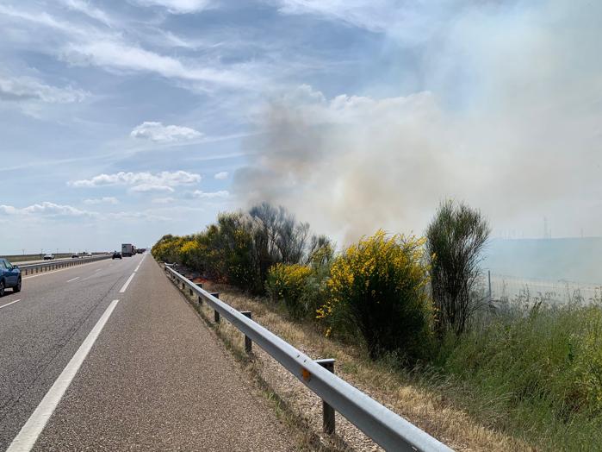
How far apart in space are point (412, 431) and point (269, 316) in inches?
346

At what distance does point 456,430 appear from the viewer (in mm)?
4203

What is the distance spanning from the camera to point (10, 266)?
18.4m

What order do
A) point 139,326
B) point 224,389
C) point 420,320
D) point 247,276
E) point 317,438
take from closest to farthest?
1. point 317,438
2. point 224,389
3. point 420,320
4. point 139,326
5. point 247,276

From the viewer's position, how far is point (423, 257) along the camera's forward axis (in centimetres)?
860

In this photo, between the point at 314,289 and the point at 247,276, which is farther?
the point at 247,276

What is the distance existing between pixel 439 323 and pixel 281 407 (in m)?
4.57

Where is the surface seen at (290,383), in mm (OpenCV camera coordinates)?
(-126, 1899, 5650)

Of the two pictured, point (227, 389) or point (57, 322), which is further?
point (57, 322)

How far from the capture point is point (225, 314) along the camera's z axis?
27.6 feet

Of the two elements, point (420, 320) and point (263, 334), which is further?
point (420, 320)

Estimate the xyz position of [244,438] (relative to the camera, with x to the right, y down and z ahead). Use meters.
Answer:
(-0.48, 1.78, 3.92)

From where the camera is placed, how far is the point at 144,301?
1467 centimetres

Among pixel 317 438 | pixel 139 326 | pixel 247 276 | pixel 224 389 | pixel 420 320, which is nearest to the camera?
pixel 317 438

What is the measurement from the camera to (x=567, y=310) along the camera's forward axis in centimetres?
799

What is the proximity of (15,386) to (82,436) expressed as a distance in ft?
6.71

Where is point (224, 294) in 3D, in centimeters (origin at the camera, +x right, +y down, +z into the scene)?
(-267, 239, 1629)

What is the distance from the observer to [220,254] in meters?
21.2

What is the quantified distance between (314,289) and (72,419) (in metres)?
7.35

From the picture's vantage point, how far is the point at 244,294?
1686 centimetres

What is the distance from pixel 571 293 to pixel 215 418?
8.10 metres

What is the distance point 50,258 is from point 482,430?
8597 centimetres

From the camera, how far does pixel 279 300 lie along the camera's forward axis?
13499 mm
